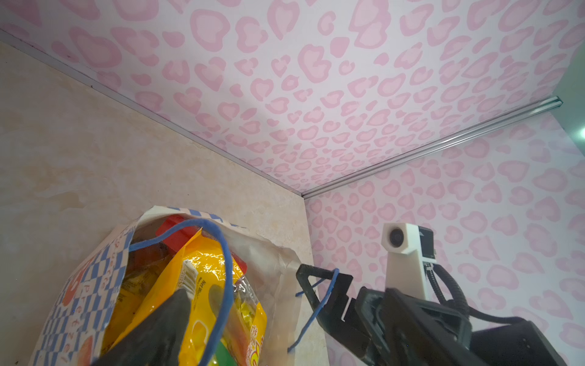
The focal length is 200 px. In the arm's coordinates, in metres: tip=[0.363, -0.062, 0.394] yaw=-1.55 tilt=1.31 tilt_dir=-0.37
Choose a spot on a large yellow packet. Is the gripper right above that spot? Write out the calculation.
Large yellow packet: pixel (193, 271)
Going straight down, the gripper lands at: (42, 333)
Gap right in the image ≈ 0.045 m
Gap up in the image ≈ 0.046 m
Image right, in the arm's axes = (cos(yaw), sin(yaw)) = (cos(-1.55), sin(-1.55)) = (0.021, -1.000)
Image up, in the arm's axes = (-sin(yaw), cos(yaw)) = (1.000, 0.021)
Move = gap right × image right + gap up × image up = 0.045 × (0.021, -1.000) + 0.046 × (1.000, 0.021) = (0.047, -0.044) m
Target = tip + move = (0.363, -0.062) + (0.047, -0.044) = (0.410, -0.106) m
Distance to move = √(0.047² + (-0.044)²) = 0.064 m
Lined up (within 0.02 m)? 0.064 ≥ 0.02, so no
